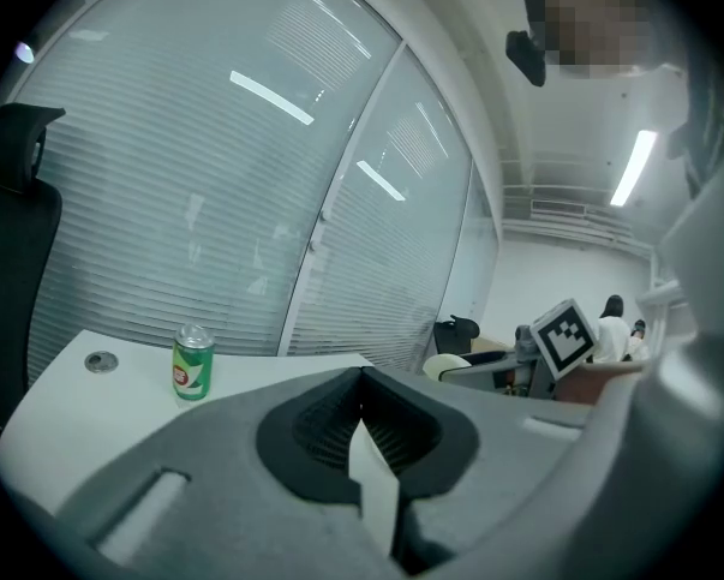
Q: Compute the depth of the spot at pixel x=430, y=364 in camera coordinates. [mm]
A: 244 mm.
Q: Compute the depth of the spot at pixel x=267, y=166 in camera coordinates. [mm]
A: 376 mm.
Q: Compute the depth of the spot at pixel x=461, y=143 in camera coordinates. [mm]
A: 1058 mm.
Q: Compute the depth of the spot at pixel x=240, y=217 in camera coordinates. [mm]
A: 376 mm.
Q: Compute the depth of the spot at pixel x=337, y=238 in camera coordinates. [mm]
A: 571 mm.
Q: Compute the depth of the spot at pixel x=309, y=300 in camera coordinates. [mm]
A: 557 mm.
